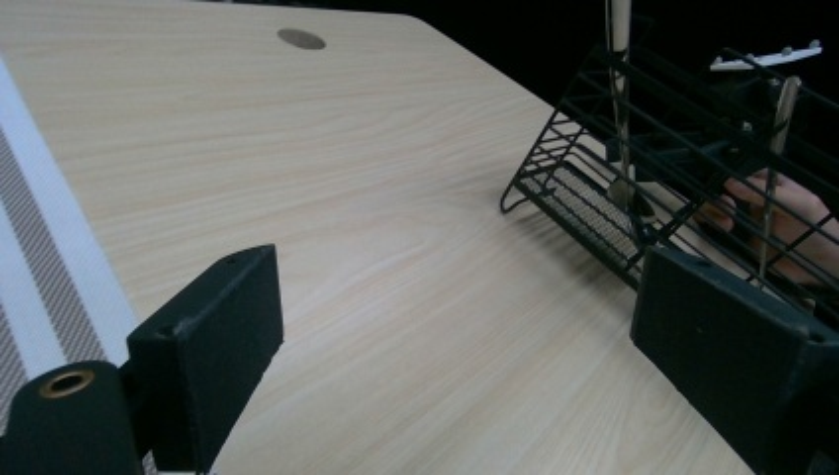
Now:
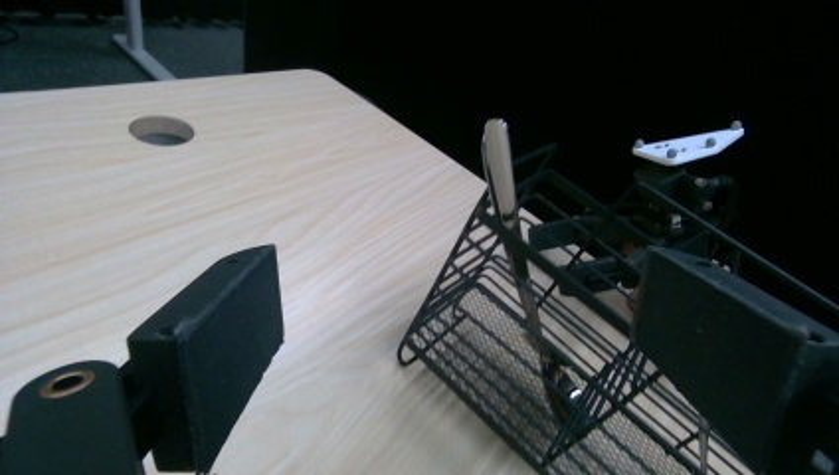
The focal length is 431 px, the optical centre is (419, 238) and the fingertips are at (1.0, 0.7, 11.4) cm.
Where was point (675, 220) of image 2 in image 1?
[746, 125]
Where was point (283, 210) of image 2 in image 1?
[401, 103]
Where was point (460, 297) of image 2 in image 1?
[550, 170]
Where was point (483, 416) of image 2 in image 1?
[578, 239]
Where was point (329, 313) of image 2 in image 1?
[444, 171]
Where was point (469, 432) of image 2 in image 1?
[561, 260]
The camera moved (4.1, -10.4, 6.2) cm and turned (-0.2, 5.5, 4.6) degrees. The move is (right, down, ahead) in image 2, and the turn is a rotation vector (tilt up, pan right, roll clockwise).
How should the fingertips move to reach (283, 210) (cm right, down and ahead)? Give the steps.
In image 1: (401, 103)
Lens distortion: small
With the camera's turn undone = (401, 103) rotated by (0.2, -5.5, -4.6) degrees = (348, 104)
Shift in y = 104 - 210 = -106 px
Pixels from centre = 104 - 238 = -134 px
Depth = (focal length · move down - pixels from centre · move ahead) / shift = (431 · (-10.4) - (-134) · 6.2) / (-106) = (-4482.4 - (-830.8)) / (-106) = -3651.6 / (-106) = 34.4 cm
Right of the camera = (x - centre x) · depth / focal length = (283 - 419) · 34.4 / 431 = -10.9 cm
Down from the camera = (y - centre y) · depth / focal length = (210 - 238) · 34.4 / 431 = -2.2 cm
From the fingertips = (right, down, depth) - fingertips = (-10.9, -2.2, 34.4) - (1.0, 0.7, 11.4) = (-11.9, -2.9, 23.0) cm
Would closing now pinch that exact spot? no
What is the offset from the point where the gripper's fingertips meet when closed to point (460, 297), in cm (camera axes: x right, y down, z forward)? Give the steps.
In image 1: (550, 170)
Lens distortion: small
With the camera's turn undone = (550, 170) rotated by (0.2, -5.5, -4.6) degrees = (500, 162)
Shift in y = 162 - 297 = -135 px
Pixels from centre = 162 - 238 = -76 px
Depth = (focal length · move down - pixels from centre · move ahead) / shift = (431 · (-10.4) - (-76) · 6.2) / (-135) = (-4482.4 - (-471.2)) / (-135) = -4011.2 / (-135) = 29.7 cm
Right of the camera = (x - centre x) · depth / focal length = (460 - 419) · 29.7 / 431 = 2.8 cm
Down from the camera = (y - centre y) · depth / focal length = (297 - 238) · 29.7 / 431 = 4.1 cm
From the fingertips = (right, down, depth) - fingertips = (2.8, 4.1, 29.7) - (1.0, 0.7, 11.4) = (1.8, 3.4, 18.3) cm
Would closing now pinch that exact spot? no
